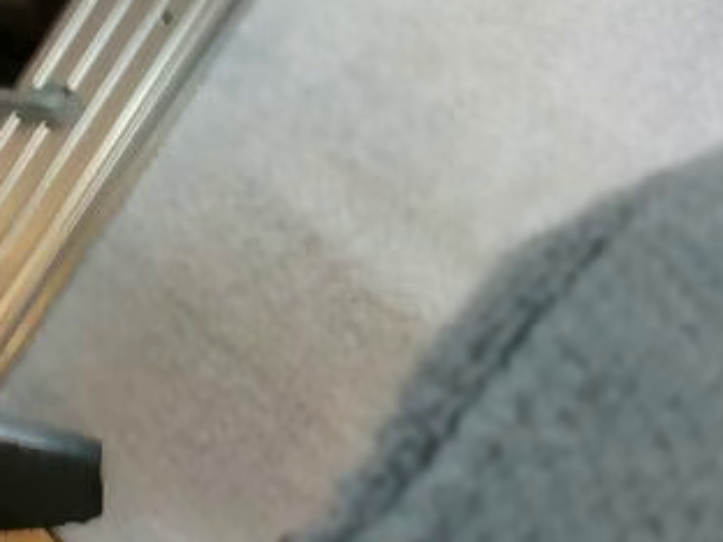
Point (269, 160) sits 21.9in from the camera.
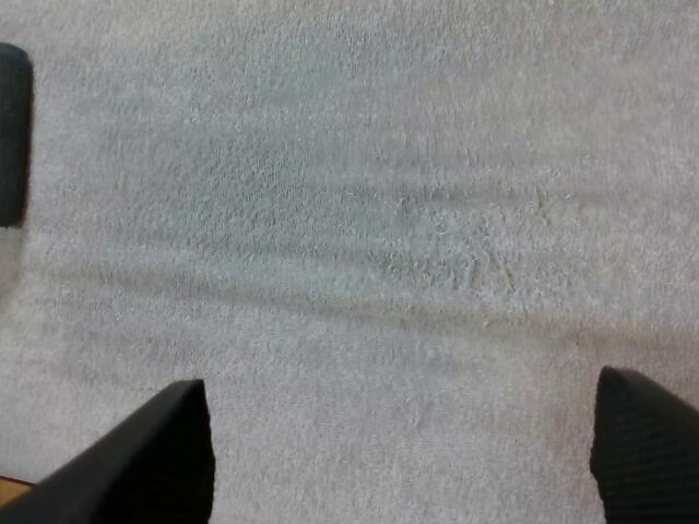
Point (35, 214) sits 20.0in from the camera.
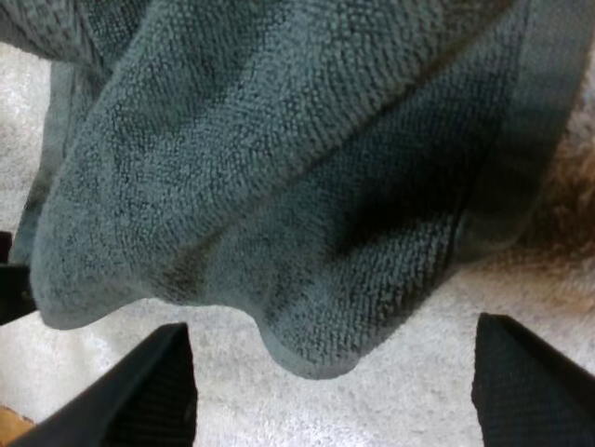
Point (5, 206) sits 14.0in from the camera.
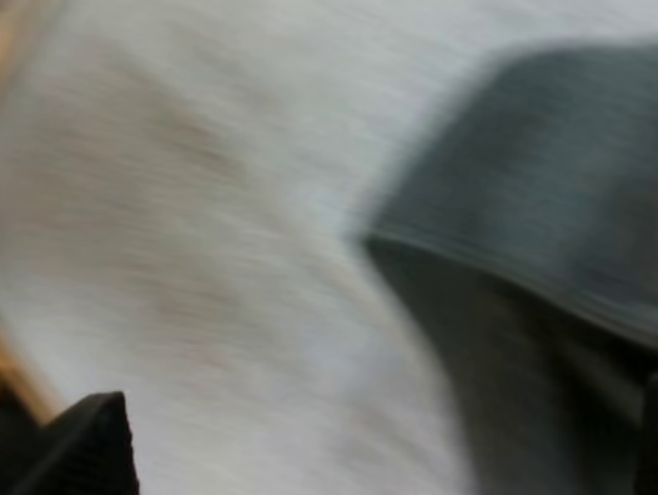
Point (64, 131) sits 17.1in from the camera.
